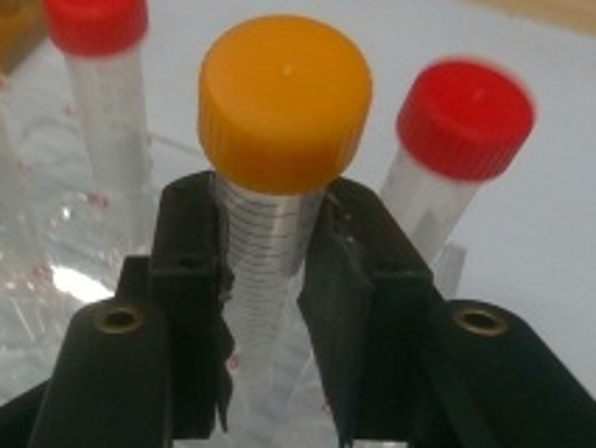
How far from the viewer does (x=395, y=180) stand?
0.119 meters

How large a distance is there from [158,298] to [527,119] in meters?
0.069

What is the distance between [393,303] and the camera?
7.6cm

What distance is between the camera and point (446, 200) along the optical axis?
11.6 centimetres

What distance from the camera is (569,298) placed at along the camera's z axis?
243 millimetres

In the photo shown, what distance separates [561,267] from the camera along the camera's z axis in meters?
0.251

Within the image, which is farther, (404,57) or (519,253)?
(404,57)

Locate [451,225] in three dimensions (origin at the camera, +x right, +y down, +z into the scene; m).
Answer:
(0.029, 0.000, 0.124)

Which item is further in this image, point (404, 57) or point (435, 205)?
point (404, 57)

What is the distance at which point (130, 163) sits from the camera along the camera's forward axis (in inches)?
5.79

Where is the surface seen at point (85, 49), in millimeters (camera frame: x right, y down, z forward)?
(-42, -35, 114)

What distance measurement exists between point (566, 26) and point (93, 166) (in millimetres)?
325

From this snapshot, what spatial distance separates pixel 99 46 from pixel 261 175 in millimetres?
69

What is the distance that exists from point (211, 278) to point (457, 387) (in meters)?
0.028

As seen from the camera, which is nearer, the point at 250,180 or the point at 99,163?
the point at 250,180

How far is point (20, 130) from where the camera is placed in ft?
0.820

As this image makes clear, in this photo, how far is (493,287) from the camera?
24.1 centimetres

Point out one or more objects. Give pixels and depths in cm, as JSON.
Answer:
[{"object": "red caps", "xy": [465, 119], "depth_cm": 10.4}]
